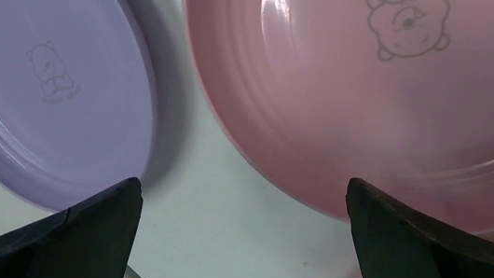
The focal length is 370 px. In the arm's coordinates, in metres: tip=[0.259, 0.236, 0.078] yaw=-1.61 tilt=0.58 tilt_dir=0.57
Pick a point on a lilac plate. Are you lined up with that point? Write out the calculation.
Lilac plate: at (52, 92)
Spot straight below the gripper: (285, 133)
Offset right in the image ≈ -0.172 m
Offset up in the image ≈ 0.005 m
Image right, in the arm's axes = (cos(yaw), sin(yaw)) = (cos(-1.61), sin(-1.61)) = (-0.039, -0.999)
Image up, in the arm's axes = (-sin(yaw), cos(yaw)) = (0.999, -0.039)
Move = offset right × image right + offset up × image up = -0.172 × (-0.039, -0.999) + 0.005 × (0.999, -0.039) = (0.012, 0.172) m
Target = tip + move = (0.259, 0.236) + (0.012, 0.172) = (0.271, 0.408) m
Length of the move = √(0.012² + 0.172²) = 0.172 m
Lined up (within 0.02 m)? 0.172 ≥ 0.02, so no
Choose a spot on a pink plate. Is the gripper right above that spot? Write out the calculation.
Pink plate: at (371, 48)
Spot straight below the gripper: (285, 133)
Offset right in the image ≈ 0.039 m
Offset up in the image ≈ 0.047 m
Image right, in the arm's axes = (cos(yaw), sin(yaw)) = (cos(-1.61), sin(-1.61)) = (-0.039, -0.999)
Image up, in the arm's axes = (-sin(yaw), cos(yaw)) = (0.999, -0.039)
Move = offset right × image right + offset up × image up = 0.039 × (-0.039, -0.999) + 0.047 × (0.999, -0.039) = (0.045, -0.041) m
Target = tip + move = (0.259, 0.236) + (0.045, -0.041) = (0.304, 0.195) m
Length of the move = √(0.045² + (-0.041)²) = 0.061 m
Lined up (within 0.02 m)? 0.061 ≥ 0.02, so no
